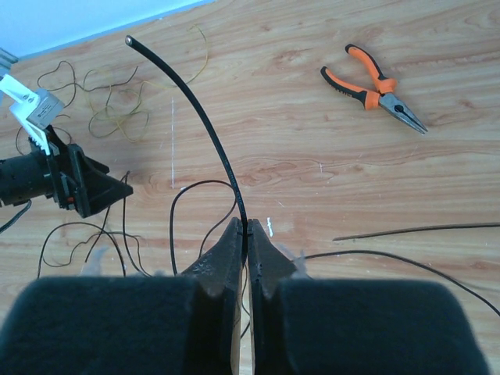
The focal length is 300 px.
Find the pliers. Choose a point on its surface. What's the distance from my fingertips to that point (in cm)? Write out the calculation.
Where the fingertips would meet: pixel (234, 225), depth ≈ 14.9 cm
Pliers: pixel (372, 99), depth ≈ 37.3 cm
Forward = object depth − fingertip depth = 37.3 − 14.9 = 22.4 cm
Right of the fingertips ≈ 16.0 cm
Down from the fingertips ≈ -12.6 cm
Total distance = √(forward² + right² + down²) = √(22.4² + 16.0² + (-12.6)²) = 30.3 cm
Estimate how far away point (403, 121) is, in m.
0.359
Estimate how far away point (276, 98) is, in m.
0.451
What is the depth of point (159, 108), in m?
0.539
